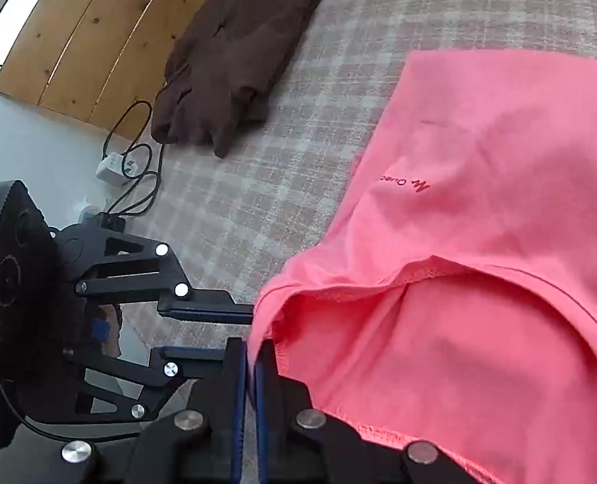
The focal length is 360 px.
Input: Please report the distance between the lens and the brown garment @ <249, 32>.
A: 30.4 cm
B: 14.1 cm
C: 6.5 cm
Output: A: 30.4 cm
Input: What's the depth to the power strip @ <125, 167>?
A: 48.1 cm
B: 20.8 cm
C: 31.6 cm
Output: A: 48.1 cm
Input: Tell me the distance between the camera and the pink garment @ <515, 226>.
A: 7.3 cm
B: 12.7 cm
Output: B: 12.7 cm
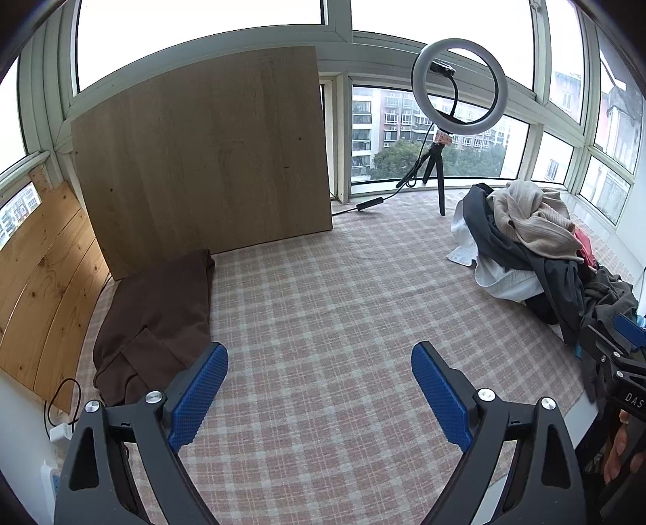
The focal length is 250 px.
Input: Please report the distance between the lens and the wooden board @ <206, 170>.
A: 13.4 cm
B: 23.4 cm
C: 41.0 cm
Output: C: 41.0 cm
Input: What's the depth to the folded brown garment @ <158, 315>?
A: 23.4 cm
B: 33.5 cm
Output: B: 33.5 cm
Input: Tell me the distance between the camera and pixel <193, 172>.
A: 170.8 cm
B: 40.4 cm
C: 83.1 cm
D: 351.4 cm
Output: B: 40.4 cm
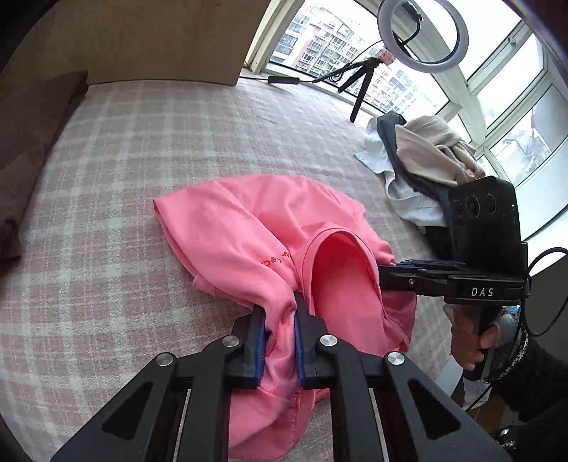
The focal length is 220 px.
Input: Please report the distance between the lens and pixel <430, 275>.
A: 6.4 cm
B: 12.9 cm
Output: B: 12.9 cm
Input: What's the depth to the pink garment @ <248, 234>?
A: 13.6 cm
B: 41.9 cm
C: 19.8 cm
D: 28.8 cm
Output: A: 13.6 cm
Input: Tell me the distance between the camera and the checked bed cover @ <159, 135>.
A: 12.5 cm
B: 49.0 cm
C: 31.1 cm
D: 19.7 cm
Output: D: 19.7 cm
